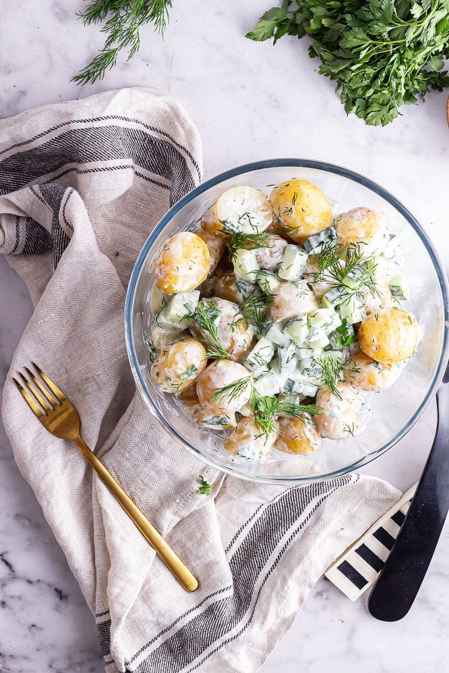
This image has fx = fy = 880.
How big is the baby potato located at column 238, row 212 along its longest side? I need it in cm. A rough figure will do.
4 centimeters
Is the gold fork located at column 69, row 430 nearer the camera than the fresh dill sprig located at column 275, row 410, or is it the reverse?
The fresh dill sprig
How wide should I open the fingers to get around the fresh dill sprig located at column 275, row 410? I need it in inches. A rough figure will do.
1 inch
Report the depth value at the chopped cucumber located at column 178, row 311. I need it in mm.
551 millimeters
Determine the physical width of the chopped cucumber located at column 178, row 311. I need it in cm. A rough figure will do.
2 centimeters
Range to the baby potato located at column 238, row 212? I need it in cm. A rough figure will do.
55 centimeters
